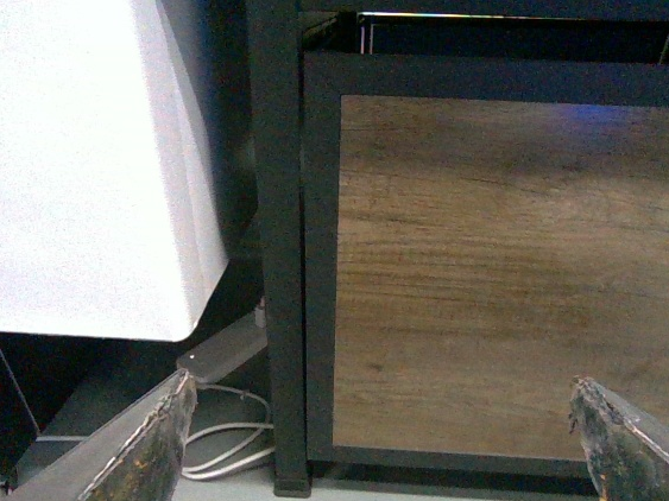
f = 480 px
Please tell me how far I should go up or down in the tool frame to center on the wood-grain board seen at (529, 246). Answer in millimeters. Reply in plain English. In gripper coordinates, the vertical correction needed to align with the wood-grain board seen at (529, 246) is 97 mm down.
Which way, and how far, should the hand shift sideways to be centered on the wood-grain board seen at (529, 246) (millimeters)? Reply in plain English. The lateral shift required before the jaws line up with the wood-grain board seen at (529, 246) is 150 mm to the right.
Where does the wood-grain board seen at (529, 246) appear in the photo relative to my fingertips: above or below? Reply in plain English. In the photo, the wood-grain board seen at (529, 246) is above the fingertips.
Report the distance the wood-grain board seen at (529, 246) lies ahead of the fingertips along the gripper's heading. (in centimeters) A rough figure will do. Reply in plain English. In the gripper's forward direction, the gap from the tips to the wood-grain board seen at (529, 246) measures 28 cm.
